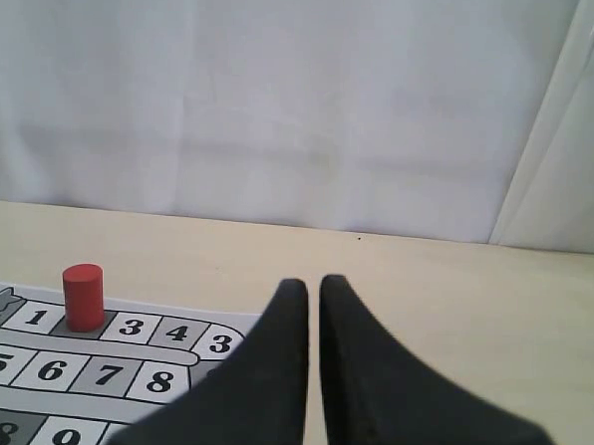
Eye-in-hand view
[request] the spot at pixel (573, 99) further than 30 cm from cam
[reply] yes
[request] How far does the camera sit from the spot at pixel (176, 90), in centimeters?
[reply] 64.3
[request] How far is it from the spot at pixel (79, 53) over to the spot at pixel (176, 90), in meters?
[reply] 0.128
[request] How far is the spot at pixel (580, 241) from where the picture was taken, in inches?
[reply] 29.3
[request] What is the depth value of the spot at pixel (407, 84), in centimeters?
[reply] 63.9
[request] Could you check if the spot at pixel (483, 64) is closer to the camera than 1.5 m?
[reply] yes
